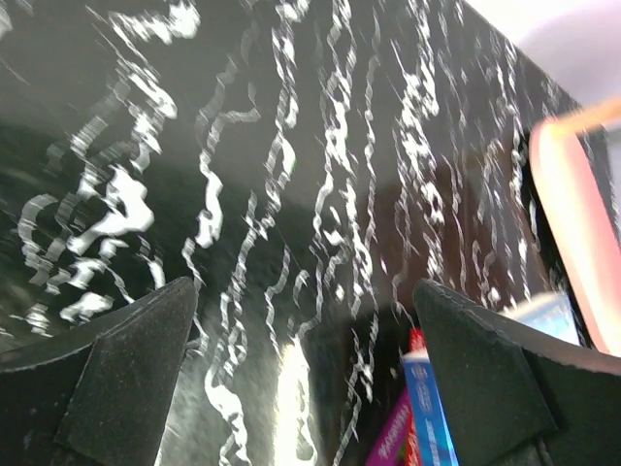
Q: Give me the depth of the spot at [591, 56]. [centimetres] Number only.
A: 62.0
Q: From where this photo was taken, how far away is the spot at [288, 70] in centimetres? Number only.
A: 32.7
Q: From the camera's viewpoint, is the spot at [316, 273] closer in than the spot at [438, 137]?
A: Yes.
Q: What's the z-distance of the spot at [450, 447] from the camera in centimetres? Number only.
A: 24.2
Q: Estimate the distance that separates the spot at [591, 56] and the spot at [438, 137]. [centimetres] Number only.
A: 40.9
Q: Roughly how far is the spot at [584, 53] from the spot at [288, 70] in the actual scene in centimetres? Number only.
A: 57.1
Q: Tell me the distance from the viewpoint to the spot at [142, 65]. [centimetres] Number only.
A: 25.4
